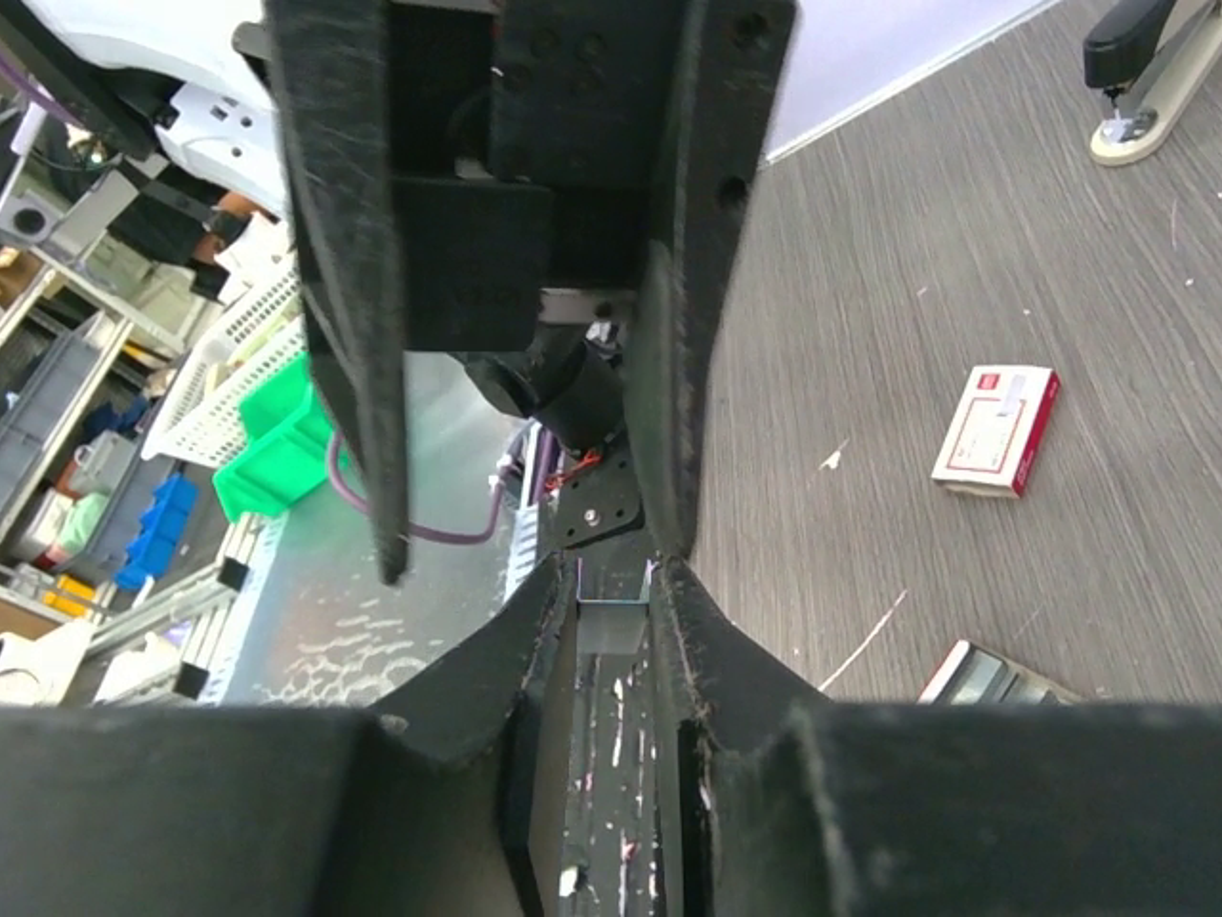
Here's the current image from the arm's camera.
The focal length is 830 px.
[request] Is the small white-and-red box small enough across to fit a 0.03 m opening? Return a boolean.
[reply] false
[request] What depth does the camera see the small white-and-red box at, in m?
[reply] about 0.399 m
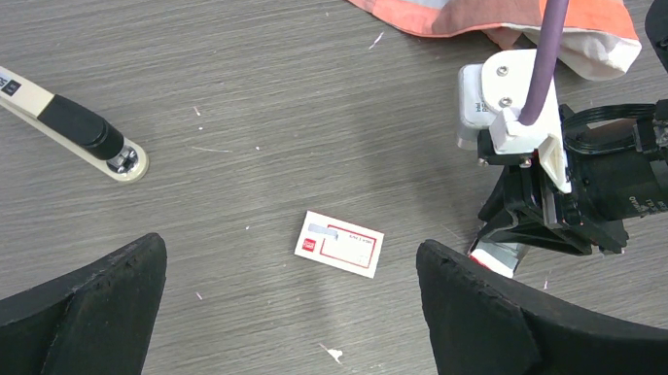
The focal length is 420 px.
[request] Is the white-and-red packet small enough across to fit a 0.048 m opening? Return a boolean.
[reply] true
[request] What depth does the camera see the white-and-red packet at, in m?
[reply] about 0.349 m
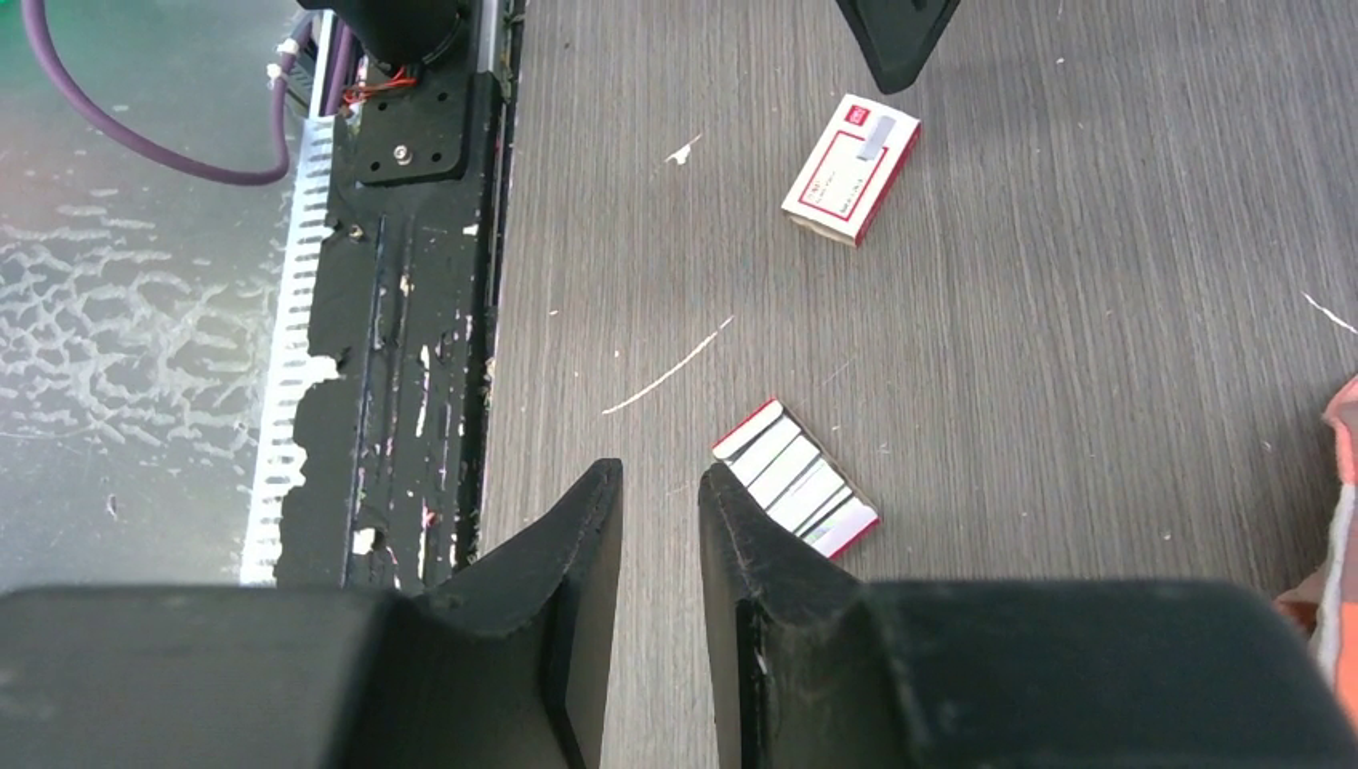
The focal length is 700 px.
[request] Is the white-and-red box at pixel (870, 136) small enough across to fit a 0.02 m opening? Return a boolean.
[reply] false
[request] What depth does the camera see the white-and-red box at pixel (870, 136) at, in m?
[reply] about 0.331 m
